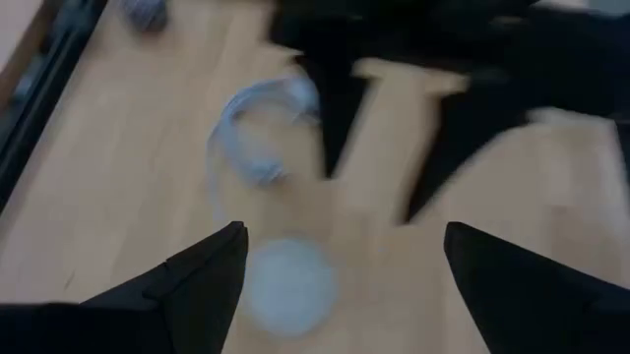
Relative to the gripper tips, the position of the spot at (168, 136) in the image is higher.
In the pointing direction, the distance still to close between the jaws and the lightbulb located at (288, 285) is 0.175 m.
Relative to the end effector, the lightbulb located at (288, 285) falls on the left.
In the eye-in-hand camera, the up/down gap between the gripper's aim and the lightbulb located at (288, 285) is 0.160 m down.
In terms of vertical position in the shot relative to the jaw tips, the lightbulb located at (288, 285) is further down.
